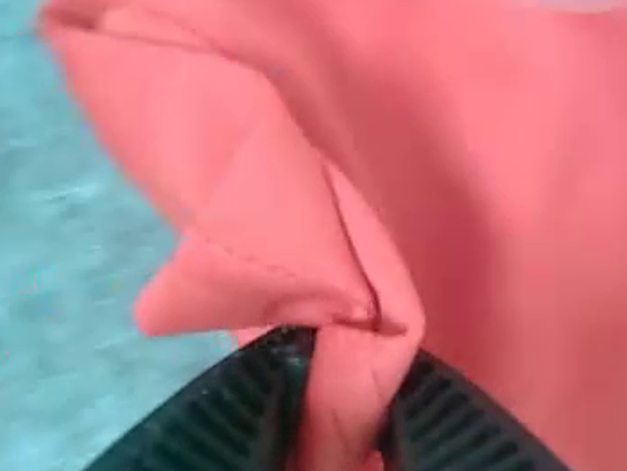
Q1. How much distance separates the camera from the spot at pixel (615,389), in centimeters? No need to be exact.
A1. Maybe 15 cm.

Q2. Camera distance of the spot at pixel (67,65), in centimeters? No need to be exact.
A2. The camera is 14 cm from the spot at pixel (67,65).

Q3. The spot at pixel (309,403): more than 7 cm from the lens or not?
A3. Yes.

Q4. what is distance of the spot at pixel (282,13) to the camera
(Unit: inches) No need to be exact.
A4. About 5 in.

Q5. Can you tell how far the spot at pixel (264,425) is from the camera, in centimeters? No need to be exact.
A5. I'd estimate 11 cm.

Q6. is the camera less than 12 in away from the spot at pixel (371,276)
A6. Yes.

